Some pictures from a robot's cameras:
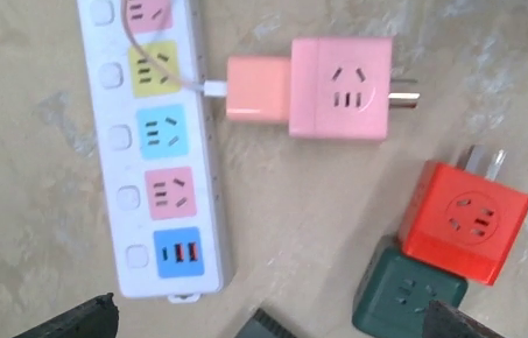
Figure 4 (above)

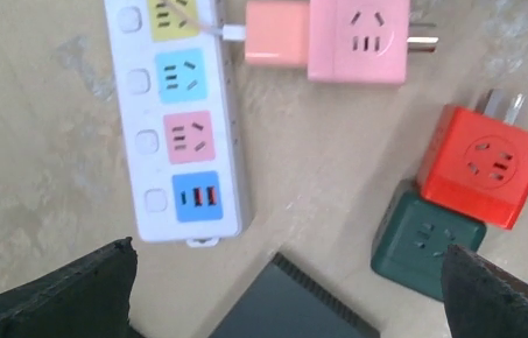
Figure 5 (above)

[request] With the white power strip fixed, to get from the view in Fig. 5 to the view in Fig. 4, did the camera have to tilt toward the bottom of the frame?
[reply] no
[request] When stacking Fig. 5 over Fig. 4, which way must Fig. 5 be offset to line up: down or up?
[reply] down
